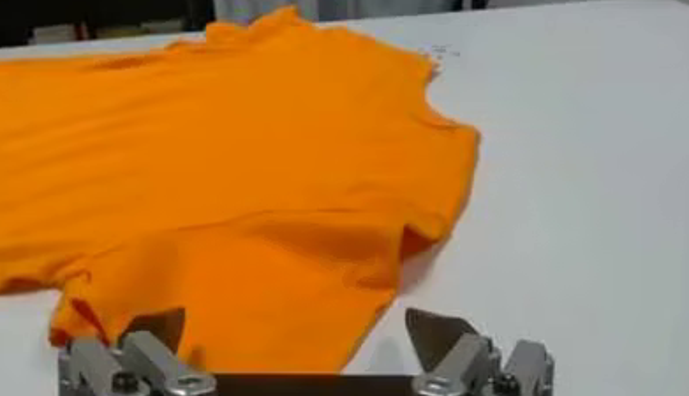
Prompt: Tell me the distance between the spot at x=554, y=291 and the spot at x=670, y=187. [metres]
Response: about 0.121 metres

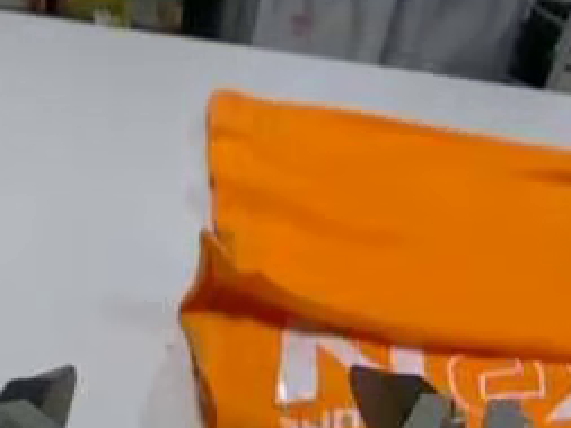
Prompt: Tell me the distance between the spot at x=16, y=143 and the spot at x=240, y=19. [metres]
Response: about 1.401 metres

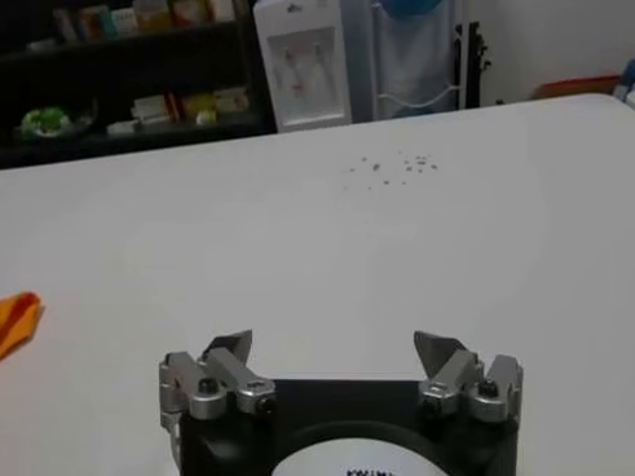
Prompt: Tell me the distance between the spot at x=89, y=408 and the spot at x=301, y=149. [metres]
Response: about 0.426 metres

